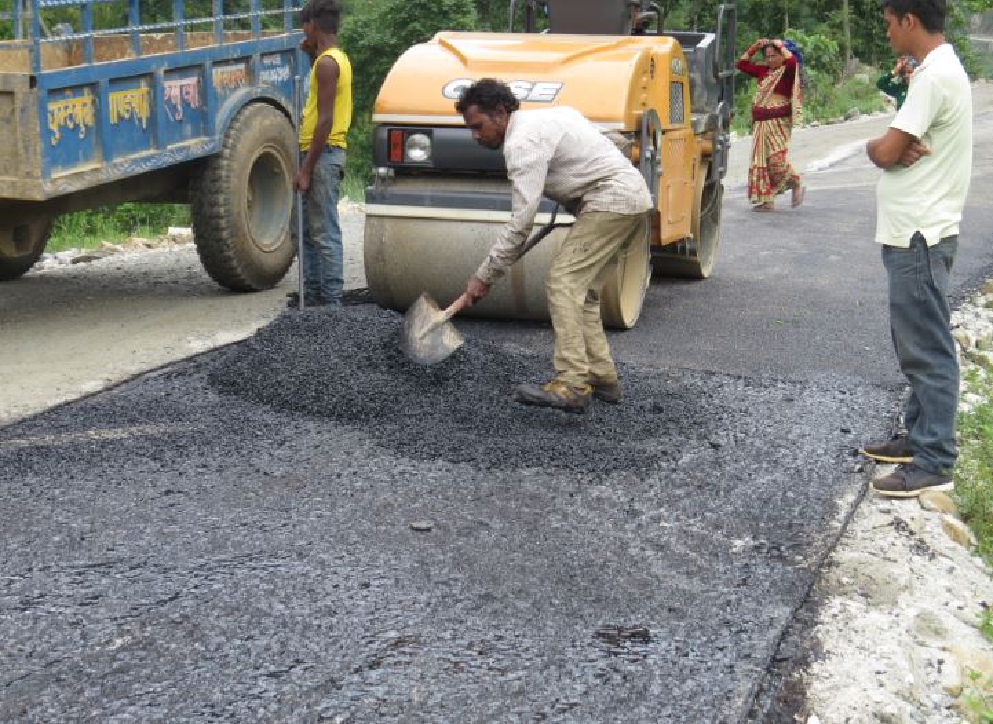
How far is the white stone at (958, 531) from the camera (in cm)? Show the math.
Endpoints: (940, 515), (975, 548)
Physical span ≈ 18.2 cm
Span in pixels = √((975 − 940)² + (548 − 515)²) = 48 px
Focal length ≈ 1330 px
Distance from the camera = focal length × physical span ÷ span in pixels = 1330 × 18.2 ÷ 48 = 504.3 cm
